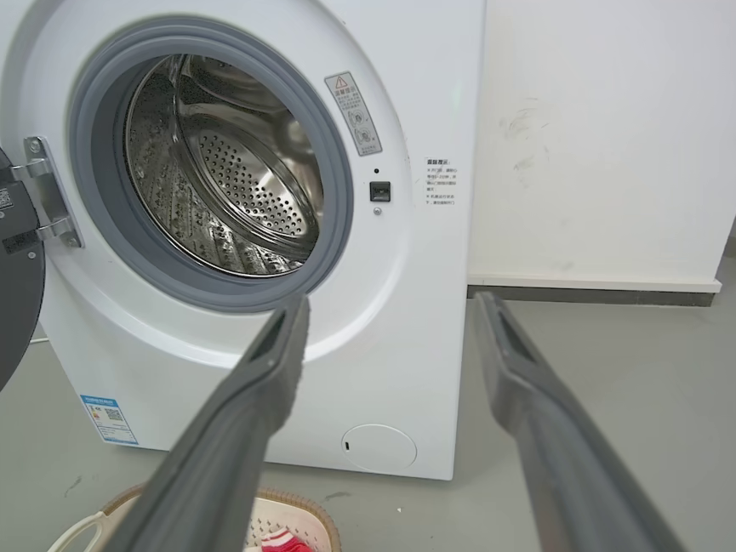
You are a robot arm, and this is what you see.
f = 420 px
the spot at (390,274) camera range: 19.4 in
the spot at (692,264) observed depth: 39.1 in
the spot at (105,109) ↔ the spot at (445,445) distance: 24.0 in
